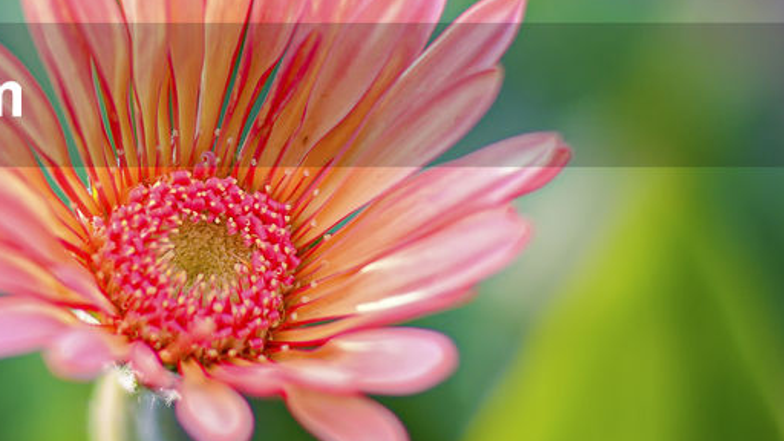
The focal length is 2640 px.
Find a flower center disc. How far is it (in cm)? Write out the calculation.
Position in the image: (196, 267)
Opposite edges: (101, 236), (284, 293)
Size in the image = √((284 − 101)² + (293 − 236)²) = 192 px
Real size ≈ 2.1 cm
Depth = focal length × real size / size in the image = 2640 × 2.1 / 192 = 28.9 cm
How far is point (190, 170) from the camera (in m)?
0.31
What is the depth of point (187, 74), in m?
0.29
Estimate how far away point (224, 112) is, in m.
0.30
